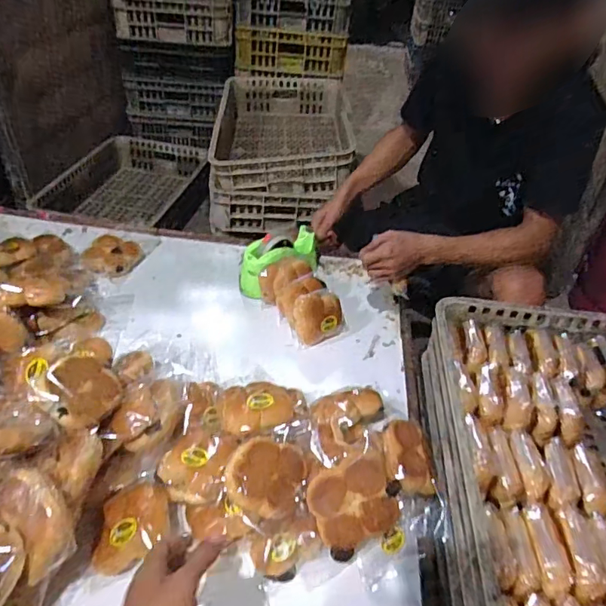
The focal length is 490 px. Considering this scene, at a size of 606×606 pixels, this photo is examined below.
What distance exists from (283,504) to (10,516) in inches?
13.07

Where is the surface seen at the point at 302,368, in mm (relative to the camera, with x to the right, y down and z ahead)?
(-1, 125, 949)

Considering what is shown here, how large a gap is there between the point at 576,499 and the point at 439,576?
206mm

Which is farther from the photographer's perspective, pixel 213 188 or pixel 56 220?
pixel 213 188

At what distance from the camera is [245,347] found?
3.204ft

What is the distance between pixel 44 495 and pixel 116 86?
1520mm

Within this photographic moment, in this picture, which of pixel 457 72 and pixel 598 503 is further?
pixel 457 72

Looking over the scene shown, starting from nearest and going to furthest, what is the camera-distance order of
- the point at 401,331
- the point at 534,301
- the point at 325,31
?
1. the point at 534,301
2. the point at 401,331
3. the point at 325,31

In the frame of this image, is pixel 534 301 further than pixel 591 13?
Yes

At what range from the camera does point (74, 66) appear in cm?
154.7

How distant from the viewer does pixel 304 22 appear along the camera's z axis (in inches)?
64.41

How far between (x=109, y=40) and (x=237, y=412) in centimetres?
145.5

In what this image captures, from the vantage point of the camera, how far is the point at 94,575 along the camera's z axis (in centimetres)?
65.9

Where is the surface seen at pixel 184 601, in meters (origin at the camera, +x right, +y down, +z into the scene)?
(-0.099, 0.248, 0.410)

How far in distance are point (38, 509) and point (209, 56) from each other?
1.549 meters

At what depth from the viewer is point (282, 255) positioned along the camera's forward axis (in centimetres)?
104.1

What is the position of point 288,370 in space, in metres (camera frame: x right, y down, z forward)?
(-0.028, 0.128, 0.937)

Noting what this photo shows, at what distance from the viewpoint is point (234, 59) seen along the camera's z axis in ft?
5.572

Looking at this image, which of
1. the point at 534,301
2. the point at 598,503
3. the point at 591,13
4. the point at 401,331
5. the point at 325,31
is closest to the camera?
the point at 598,503

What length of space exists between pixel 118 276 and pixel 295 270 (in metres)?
0.397

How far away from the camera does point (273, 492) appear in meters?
0.669

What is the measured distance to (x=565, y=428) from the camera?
0.733 metres

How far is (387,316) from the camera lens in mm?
1069
